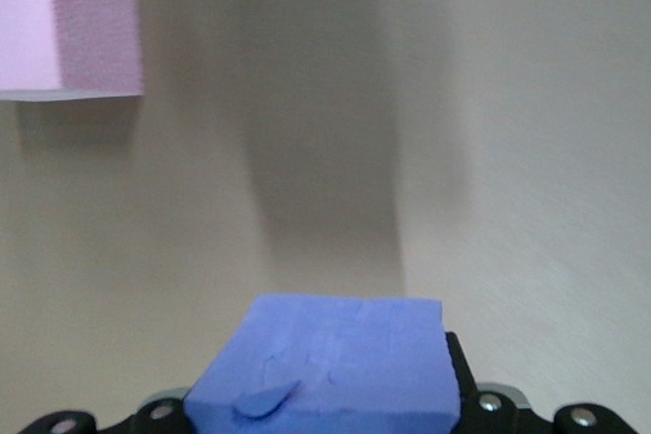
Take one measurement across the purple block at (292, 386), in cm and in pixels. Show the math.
Physical size ≈ 6.1 cm
Edge pixels: (194, 386), (457, 386)
Apparent size = 457 − 194 = 263 px
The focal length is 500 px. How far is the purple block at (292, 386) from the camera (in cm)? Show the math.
Depth = focal length × physical size ÷ apparent size = 500 × 6.1 ÷ 263 = 11.6 cm
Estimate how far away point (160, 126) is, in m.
0.256
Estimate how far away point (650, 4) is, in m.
0.220
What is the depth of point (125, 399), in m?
0.277
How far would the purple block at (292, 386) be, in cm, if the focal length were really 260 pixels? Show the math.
Depth = focal length × physical size ÷ apparent size = 260 × 6.1 ÷ 263 = 6.0 cm
